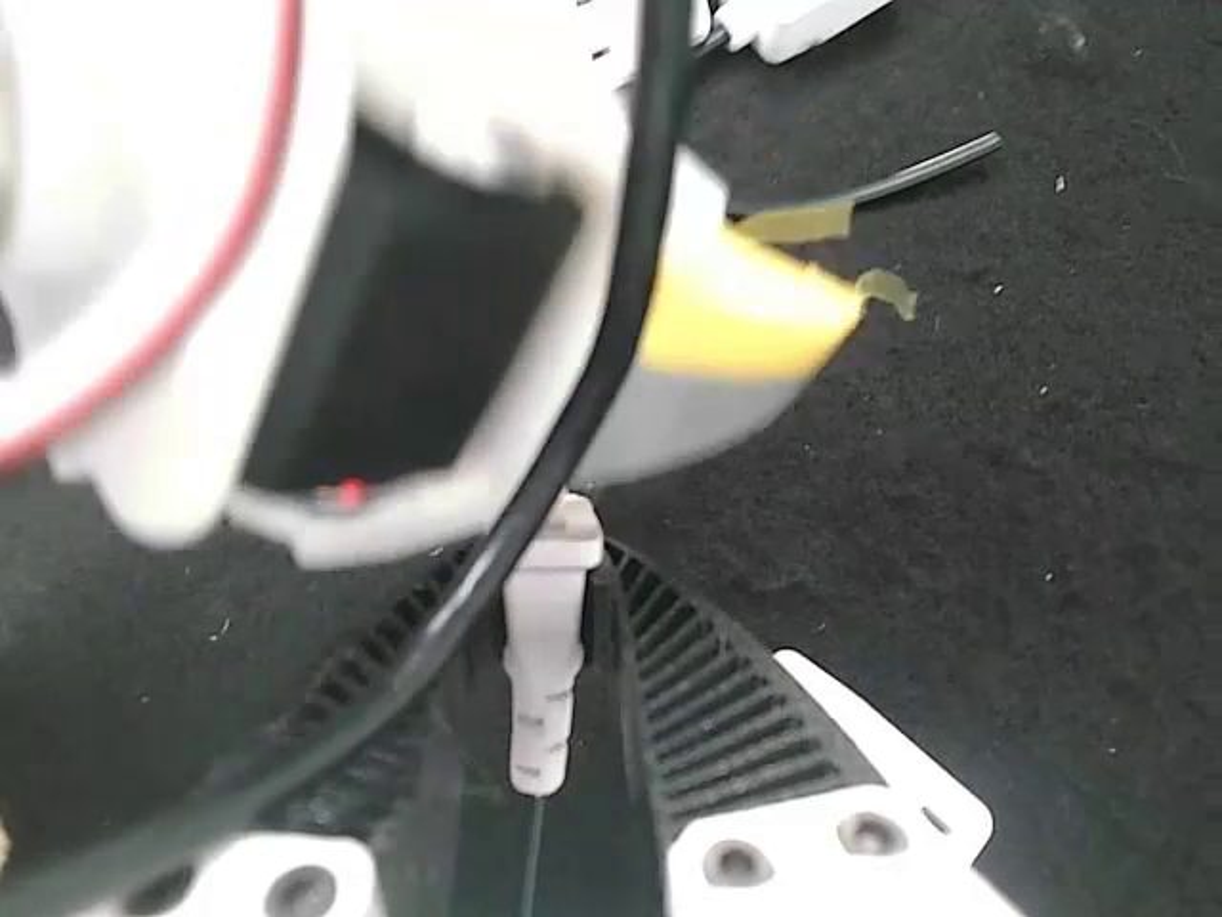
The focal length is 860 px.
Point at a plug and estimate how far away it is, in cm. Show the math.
Position in the image: (539, 705)
Edges: (506, 636), (583, 650)
Size in pixels = √((583 − 506)² + (650 − 636)²) = 78 px
Real size ≈ 1.1 cm
Distance = focal length × real size / size in pixels = 860 × 1.1 / 78 = 12.1 cm
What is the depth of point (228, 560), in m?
0.19
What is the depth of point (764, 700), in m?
0.09
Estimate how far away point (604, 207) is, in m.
0.07
